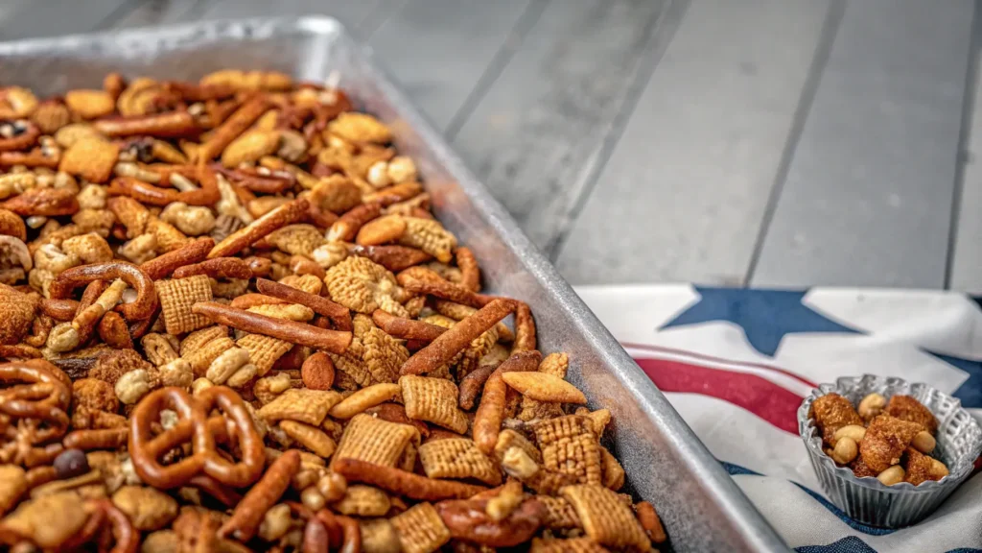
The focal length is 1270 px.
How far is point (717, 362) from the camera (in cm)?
49.9
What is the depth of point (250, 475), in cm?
36.0
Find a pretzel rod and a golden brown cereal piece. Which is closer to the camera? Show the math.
Pretzel rod: pixel (276, 326), depth ≈ 41.0 cm
Golden brown cereal piece: pixel (606, 517), depth ≈ 37.1 cm
Comparison: 37.1 < 41.0
Answer: golden brown cereal piece
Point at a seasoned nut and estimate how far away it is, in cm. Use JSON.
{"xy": [146, 507], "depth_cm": 35.4}
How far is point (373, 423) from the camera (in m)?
0.389
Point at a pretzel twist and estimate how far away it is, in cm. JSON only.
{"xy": [198, 438], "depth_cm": 36.4}
